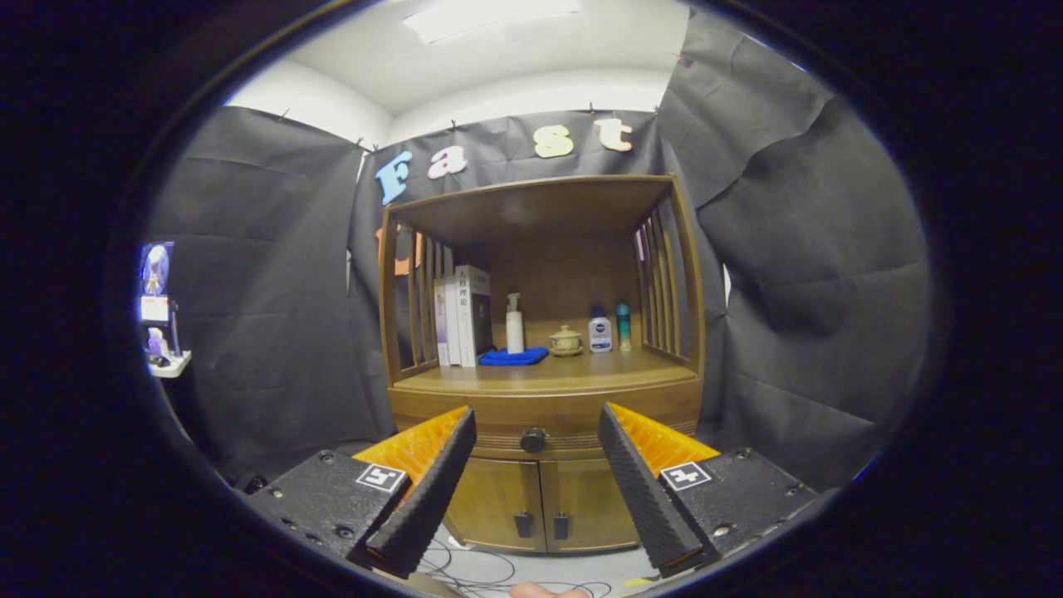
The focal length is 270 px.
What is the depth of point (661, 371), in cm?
42.5
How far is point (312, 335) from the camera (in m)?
0.842
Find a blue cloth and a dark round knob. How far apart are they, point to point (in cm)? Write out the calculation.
Blue cloth: pixel (496, 358), depth: about 63.8 cm
Dark round knob: pixel (533, 443), depth: about 35.0 cm
Difference across the image: about 12.9 cm
Depth difference = 63.8 - 35.0 = 28.8 cm
Straight-line distance = sqrt(difference across the image^2 + depth difference^2) = sqrt(12.9^2 + 28.8^2) = 31.6 cm
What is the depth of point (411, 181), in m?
1.030
